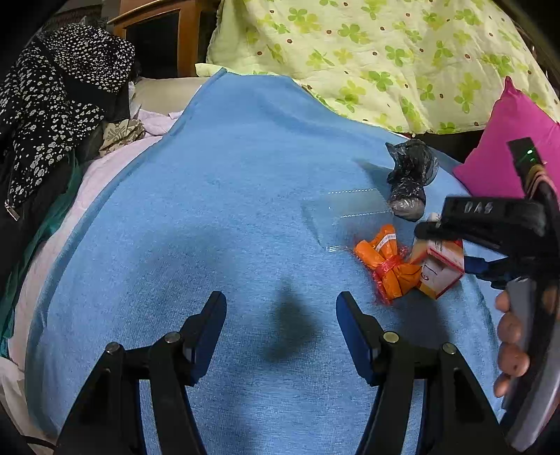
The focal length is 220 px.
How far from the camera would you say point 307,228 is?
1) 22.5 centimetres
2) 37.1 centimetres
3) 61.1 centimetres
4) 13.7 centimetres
1)
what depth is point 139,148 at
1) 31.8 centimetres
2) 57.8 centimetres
1)
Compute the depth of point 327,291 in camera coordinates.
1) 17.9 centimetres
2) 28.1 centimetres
1)
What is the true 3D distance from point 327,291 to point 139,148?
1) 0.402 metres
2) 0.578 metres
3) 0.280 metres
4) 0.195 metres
1)
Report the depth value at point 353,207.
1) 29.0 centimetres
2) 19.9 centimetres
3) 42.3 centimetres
2)
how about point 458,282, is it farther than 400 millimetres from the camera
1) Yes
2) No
2)
